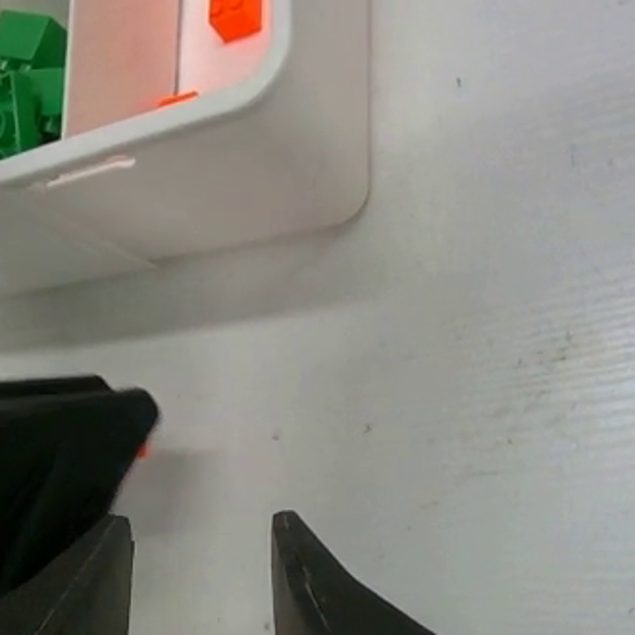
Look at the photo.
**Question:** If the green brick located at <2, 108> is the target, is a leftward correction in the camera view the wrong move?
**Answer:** no

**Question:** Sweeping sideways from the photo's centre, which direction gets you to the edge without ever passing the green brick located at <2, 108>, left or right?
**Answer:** right

